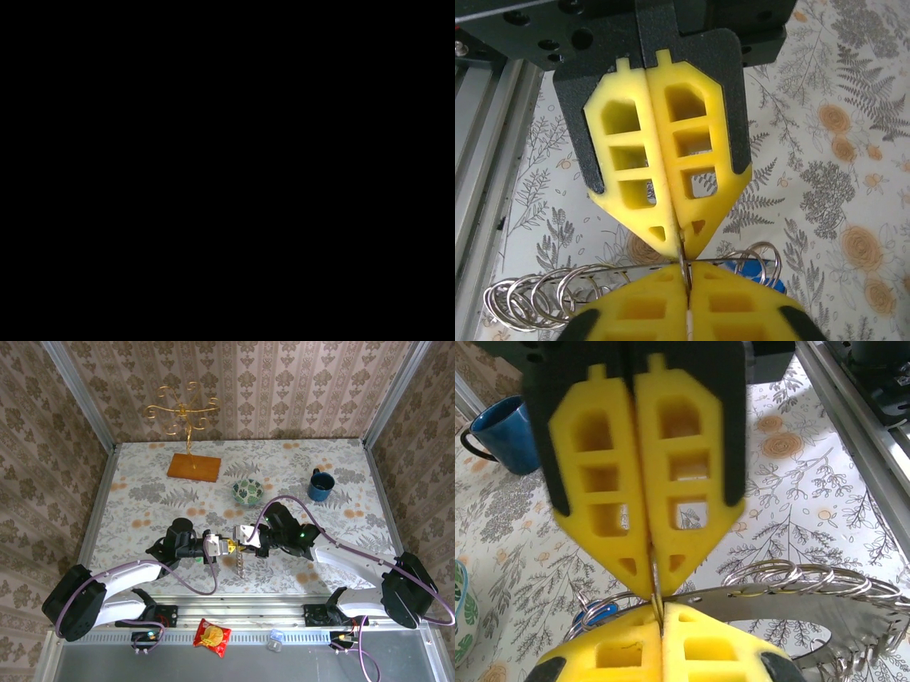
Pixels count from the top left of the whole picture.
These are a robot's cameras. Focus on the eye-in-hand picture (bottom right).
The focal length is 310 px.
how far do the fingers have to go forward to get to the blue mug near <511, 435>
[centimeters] Approx. 34.1 cm.
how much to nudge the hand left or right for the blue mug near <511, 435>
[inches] Left 7.8 in.
